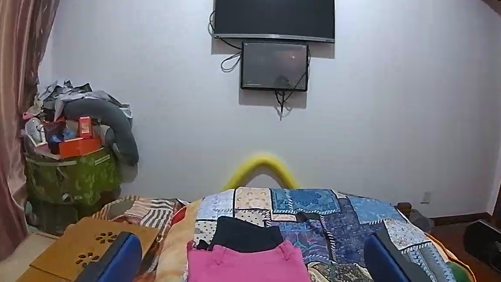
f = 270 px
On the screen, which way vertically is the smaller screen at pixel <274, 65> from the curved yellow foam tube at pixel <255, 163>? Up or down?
up

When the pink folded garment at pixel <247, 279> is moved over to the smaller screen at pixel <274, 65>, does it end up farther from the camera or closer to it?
farther

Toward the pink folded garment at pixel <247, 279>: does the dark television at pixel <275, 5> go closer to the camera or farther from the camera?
closer

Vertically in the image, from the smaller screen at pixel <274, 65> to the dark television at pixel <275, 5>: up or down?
up

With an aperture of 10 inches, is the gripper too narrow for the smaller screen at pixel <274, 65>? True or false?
true

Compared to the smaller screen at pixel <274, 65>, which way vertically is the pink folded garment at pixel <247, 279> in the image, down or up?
down

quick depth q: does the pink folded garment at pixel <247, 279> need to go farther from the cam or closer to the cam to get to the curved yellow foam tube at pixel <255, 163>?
farther

